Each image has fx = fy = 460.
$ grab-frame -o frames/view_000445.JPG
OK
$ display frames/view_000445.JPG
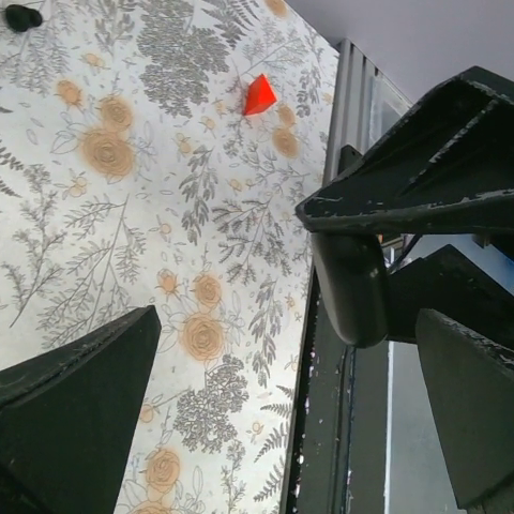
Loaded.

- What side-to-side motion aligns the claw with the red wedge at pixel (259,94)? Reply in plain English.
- Roughly 0.033 m left for the red wedge at pixel (259,94).
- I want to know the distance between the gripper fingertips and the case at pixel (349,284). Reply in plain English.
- 0.034 m away.
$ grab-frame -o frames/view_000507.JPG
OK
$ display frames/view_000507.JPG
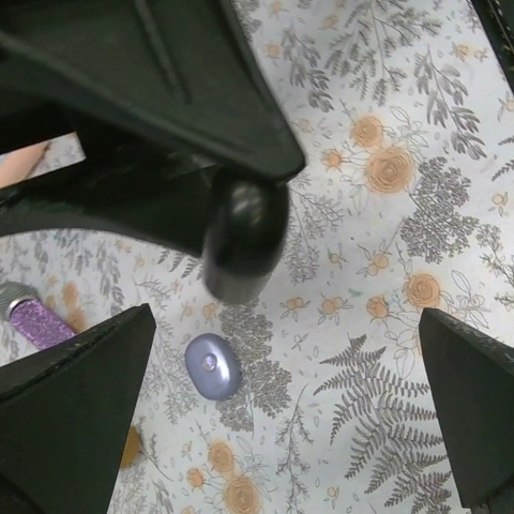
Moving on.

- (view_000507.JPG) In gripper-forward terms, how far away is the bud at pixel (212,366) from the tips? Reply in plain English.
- Something like 0.117 m.
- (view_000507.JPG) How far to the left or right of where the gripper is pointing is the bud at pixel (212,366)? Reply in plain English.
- 0.071 m left.
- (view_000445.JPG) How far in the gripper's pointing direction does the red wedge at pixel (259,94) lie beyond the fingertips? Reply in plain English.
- About 0.378 m, forward only.
